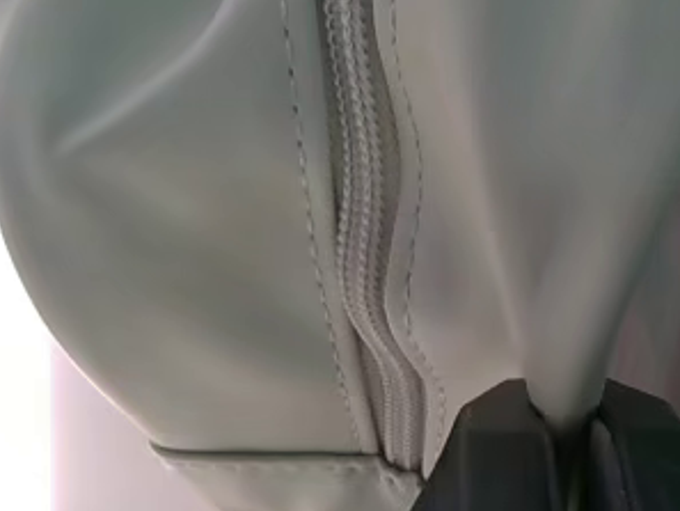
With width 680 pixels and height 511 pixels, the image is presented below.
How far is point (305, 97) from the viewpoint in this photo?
0.323 ft

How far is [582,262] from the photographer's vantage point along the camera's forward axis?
0.270 ft

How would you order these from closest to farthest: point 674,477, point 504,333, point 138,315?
point 674,477, point 504,333, point 138,315

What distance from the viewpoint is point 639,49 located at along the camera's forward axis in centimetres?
8.1

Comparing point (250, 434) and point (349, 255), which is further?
point (250, 434)

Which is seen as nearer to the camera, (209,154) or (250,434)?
(209,154)

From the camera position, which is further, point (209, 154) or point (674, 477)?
point (209, 154)

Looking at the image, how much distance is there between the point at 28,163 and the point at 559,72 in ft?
0.207

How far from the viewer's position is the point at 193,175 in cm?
10.7

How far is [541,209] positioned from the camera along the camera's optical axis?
0.276 ft

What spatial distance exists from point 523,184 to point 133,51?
0.166 feet

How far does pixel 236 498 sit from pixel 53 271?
0.171 ft

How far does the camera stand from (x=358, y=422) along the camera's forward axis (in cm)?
12.5

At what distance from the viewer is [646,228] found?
81 mm

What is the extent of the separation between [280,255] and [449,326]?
22 mm

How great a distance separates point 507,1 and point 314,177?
1.13 inches

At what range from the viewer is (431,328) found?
4.12 inches

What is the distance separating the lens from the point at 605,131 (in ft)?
0.267

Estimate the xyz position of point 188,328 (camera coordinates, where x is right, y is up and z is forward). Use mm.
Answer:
(-19, -10, 119)

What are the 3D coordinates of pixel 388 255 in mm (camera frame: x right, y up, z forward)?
(5, 0, 102)

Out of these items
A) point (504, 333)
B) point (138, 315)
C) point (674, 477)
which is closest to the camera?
point (674, 477)

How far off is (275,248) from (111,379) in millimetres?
35

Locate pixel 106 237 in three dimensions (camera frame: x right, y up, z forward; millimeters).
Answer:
(-27, 2, 113)
